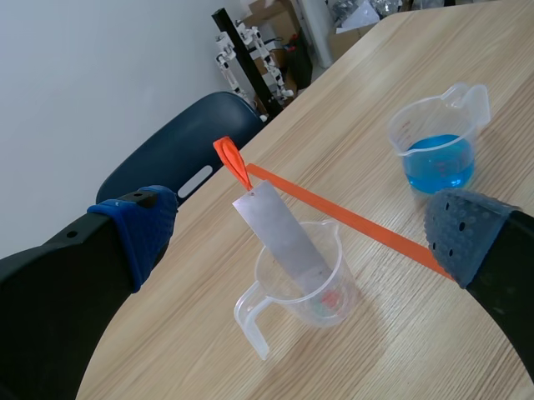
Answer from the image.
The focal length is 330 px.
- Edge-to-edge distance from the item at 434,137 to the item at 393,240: 2 in
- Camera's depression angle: 38 deg
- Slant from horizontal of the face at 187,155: 71 deg
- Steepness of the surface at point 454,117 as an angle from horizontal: 84 deg
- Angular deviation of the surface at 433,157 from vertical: 2 deg
